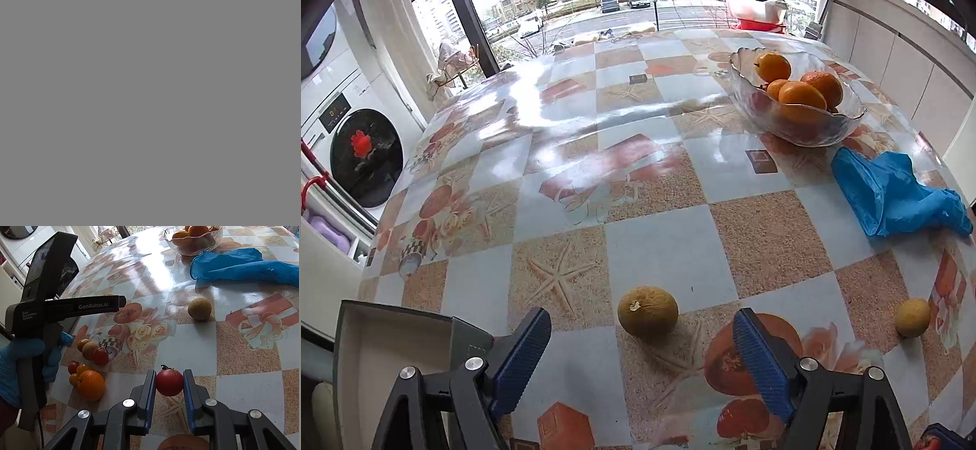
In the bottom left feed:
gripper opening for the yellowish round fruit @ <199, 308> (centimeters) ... 2.7
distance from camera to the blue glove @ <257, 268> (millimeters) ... 160
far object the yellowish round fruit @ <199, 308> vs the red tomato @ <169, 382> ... yellowish round fruit
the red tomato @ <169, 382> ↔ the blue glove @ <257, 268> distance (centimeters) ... 18.2
